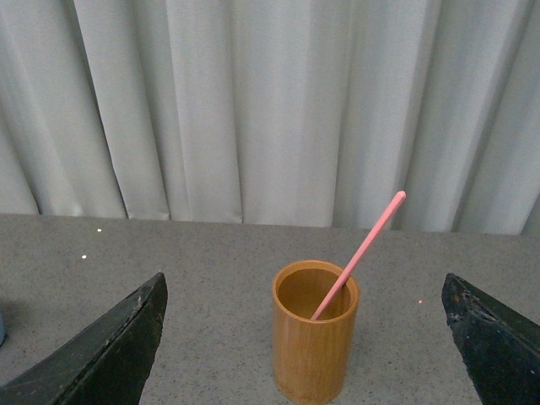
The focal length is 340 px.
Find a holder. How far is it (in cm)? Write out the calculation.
Location: (314, 350)
Edges: (273, 332), (352, 332)
Size in pixels = 352 - 273 = 79 px
Physical size ~ 7.3 cm
Depth = focal length * physical size / size in pixels = 340 * 7.3 / 79 = 31.4 cm
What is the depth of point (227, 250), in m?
0.571
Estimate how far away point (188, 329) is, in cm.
43.1
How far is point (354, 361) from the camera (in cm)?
39.0
